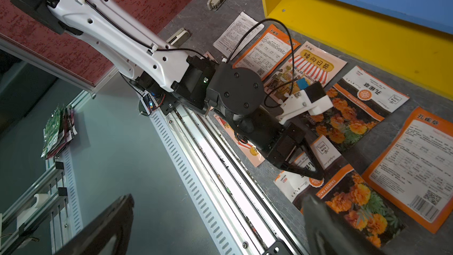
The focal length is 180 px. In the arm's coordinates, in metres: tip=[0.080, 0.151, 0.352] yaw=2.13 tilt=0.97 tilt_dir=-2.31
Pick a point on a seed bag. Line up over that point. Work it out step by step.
Seed bag: pixel (349, 199)
Spot straight below the gripper: (274, 201)
Error right in the picture ≈ 0.122 m
Error up in the picture ≈ 0.004 m
Picture right, in the arm's axes = (cos(yaw), sin(yaw)) = (cos(2.13), sin(2.13)) = (-0.531, 0.848)
Picture up, in the arm's axes = (-sin(yaw), cos(yaw)) = (-0.848, -0.531)
Move = error right × picture right + error up × picture up = 0.122 × (-0.531, 0.848) + 0.004 × (-0.848, -0.531) = (-0.068, 0.101) m
Target = tip + move = (0.080, 0.151) + (-0.068, 0.101) = (0.012, 0.252) m
Distance to move = √((-0.068)² + 0.101²) = 0.122 m
Lined up before the move (within 0.02 m)? 0.122 ≥ 0.02, so no
